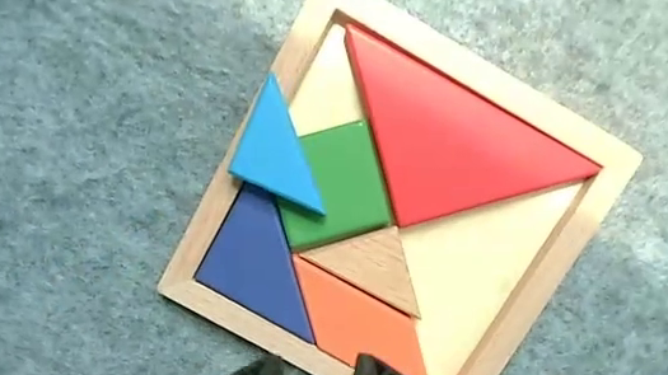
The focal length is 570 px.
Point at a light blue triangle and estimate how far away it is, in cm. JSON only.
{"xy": [276, 151], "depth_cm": 18.1}
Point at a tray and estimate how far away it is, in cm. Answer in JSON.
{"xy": [309, 37], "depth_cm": 18.4}
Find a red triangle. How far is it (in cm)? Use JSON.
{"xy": [451, 125], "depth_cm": 18.7}
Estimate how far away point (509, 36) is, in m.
0.19
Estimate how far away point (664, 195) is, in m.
0.20
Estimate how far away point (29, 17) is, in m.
0.19
